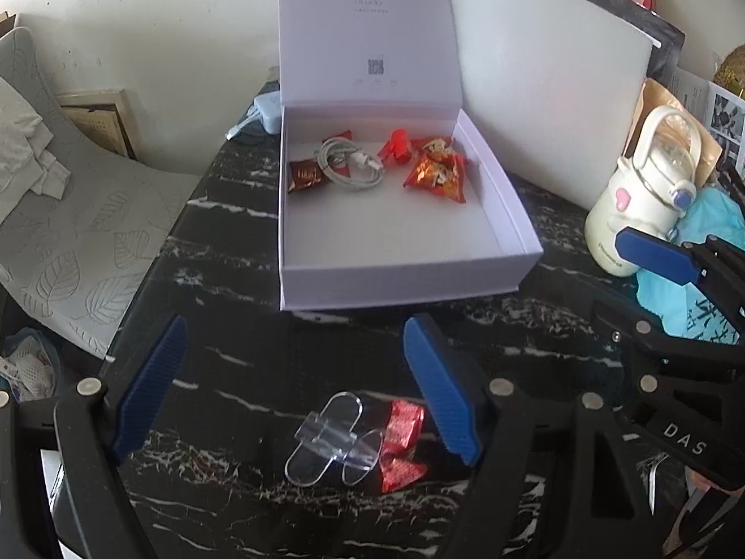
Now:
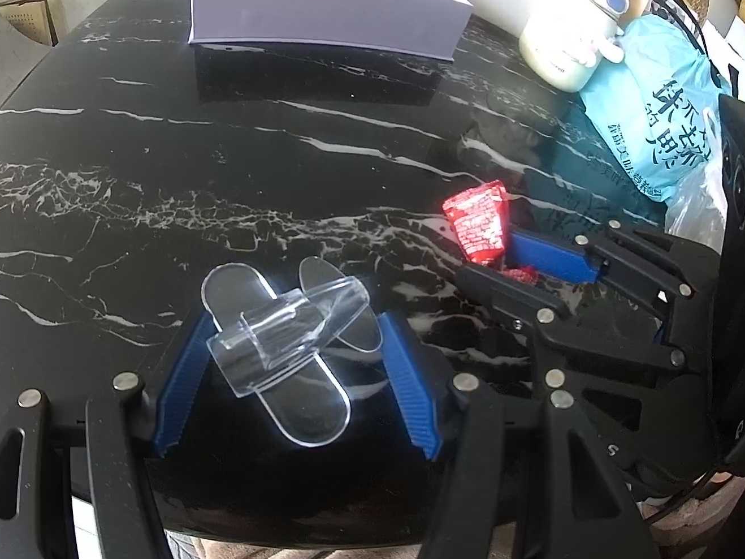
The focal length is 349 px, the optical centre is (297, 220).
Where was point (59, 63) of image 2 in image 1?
[160, 310]
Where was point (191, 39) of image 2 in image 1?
[283, 306]
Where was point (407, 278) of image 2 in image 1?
[430, 526]
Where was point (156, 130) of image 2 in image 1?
[265, 421]
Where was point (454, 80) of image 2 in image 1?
[513, 321]
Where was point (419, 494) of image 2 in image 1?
out of view
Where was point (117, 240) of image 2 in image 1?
[247, 506]
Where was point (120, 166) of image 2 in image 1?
[241, 451]
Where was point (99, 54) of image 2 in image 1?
[197, 308]
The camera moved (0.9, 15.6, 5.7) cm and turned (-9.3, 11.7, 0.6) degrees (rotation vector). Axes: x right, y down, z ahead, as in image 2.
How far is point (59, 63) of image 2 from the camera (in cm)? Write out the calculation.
Match in image 1: (160, 310)
Lens distortion: too large to triangulate
Depth ≈ 20.2 cm
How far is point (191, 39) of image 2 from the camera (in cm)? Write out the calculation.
Match in image 1: (283, 306)
Lens distortion: too large to triangulate
Depth ≈ 22.1 cm
